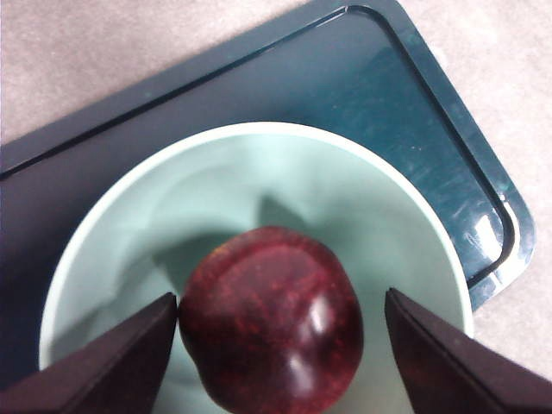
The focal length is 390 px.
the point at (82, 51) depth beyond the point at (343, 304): 5 cm
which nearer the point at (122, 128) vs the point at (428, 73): The point at (122, 128)
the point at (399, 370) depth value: 11 cm
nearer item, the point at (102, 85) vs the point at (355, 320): The point at (355, 320)
